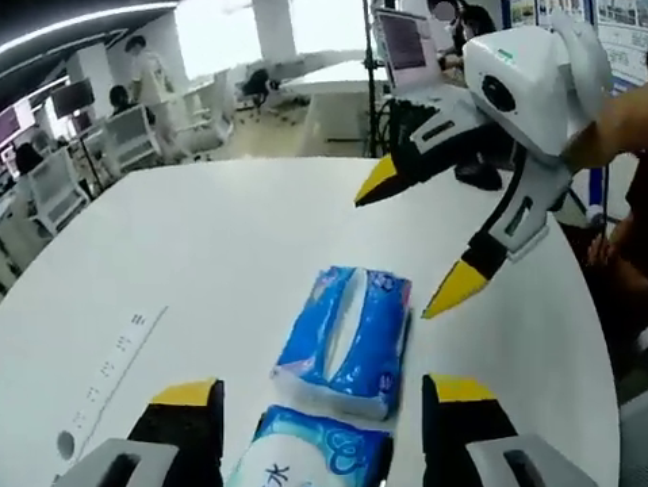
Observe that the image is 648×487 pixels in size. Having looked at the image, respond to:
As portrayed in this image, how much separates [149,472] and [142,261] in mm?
451

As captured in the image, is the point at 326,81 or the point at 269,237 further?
the point at 326,81

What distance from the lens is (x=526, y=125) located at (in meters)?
0.111

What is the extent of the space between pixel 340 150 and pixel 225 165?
1.892 meters

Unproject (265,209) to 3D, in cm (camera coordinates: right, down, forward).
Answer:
(-10.0, -6.0, 48.4)

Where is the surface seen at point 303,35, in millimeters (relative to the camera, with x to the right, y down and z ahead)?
(-301, -3406, 3776)

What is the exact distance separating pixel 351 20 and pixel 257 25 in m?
1.554

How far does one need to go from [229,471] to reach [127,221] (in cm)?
56.0

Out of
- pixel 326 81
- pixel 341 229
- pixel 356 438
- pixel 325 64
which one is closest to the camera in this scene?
pixel 356 438

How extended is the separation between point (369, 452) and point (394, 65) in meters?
0.743

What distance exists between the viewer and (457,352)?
24.7cm

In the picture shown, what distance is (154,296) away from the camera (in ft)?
1.132

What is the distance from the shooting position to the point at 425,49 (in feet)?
2.260

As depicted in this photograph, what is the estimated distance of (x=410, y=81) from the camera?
0.651 m

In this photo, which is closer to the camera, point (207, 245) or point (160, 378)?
point (160, 378)

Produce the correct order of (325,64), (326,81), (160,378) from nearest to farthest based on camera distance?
1. (160,378)
2. (326,81)
3. (325,64)

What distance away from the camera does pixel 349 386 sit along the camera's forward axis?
18.6 cm

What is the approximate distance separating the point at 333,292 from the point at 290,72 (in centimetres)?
475.8

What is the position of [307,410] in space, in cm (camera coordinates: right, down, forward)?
(-1.4, 14.7, 22.2)

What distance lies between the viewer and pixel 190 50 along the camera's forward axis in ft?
13.120

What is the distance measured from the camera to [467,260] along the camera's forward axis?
159 mm

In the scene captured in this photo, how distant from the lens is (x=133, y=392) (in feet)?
0.762

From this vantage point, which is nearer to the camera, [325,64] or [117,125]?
[117,125]
